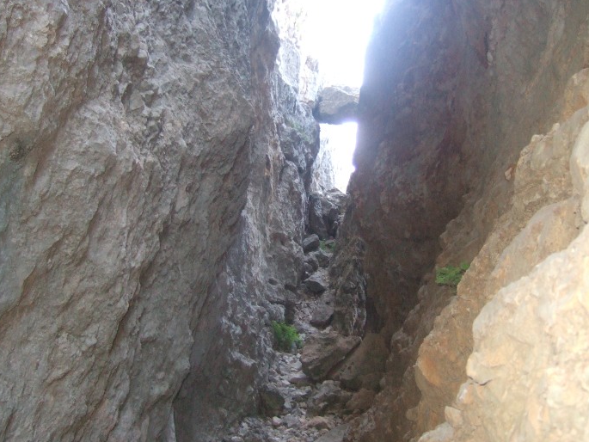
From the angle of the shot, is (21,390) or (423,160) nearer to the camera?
(21,390)

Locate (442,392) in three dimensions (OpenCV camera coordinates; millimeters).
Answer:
(1066, 1236, 3651)

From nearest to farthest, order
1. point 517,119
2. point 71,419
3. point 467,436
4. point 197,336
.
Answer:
point 467,436
point 71,419
point 517,119
point 197,336

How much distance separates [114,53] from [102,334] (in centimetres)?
237

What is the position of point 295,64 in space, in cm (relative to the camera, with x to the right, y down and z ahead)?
(3, -549, 1768)

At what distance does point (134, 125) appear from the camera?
450 centimetres

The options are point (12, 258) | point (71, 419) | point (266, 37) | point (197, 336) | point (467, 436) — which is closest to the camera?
point (467, 436)

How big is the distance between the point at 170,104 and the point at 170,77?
28cm

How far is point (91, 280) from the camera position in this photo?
4069 mm

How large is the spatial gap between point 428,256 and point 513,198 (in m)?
5.25

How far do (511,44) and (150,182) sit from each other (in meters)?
4.05

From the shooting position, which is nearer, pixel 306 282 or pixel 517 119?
pixel 517 119

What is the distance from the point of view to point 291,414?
860 centimetres

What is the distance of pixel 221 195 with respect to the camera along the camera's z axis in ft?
21.1

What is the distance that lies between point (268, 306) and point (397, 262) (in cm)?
321

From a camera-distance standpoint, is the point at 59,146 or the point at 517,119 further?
the point at 517,119

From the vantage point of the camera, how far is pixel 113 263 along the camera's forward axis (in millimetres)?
4203

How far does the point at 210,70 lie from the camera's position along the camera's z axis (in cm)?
571

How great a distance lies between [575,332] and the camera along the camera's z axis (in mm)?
1586

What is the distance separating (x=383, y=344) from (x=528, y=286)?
26.0ft

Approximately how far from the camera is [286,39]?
16817mm

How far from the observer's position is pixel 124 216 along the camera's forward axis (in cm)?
433

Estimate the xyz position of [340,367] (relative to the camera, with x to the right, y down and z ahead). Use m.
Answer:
(0.91, 2.86, 9.88)
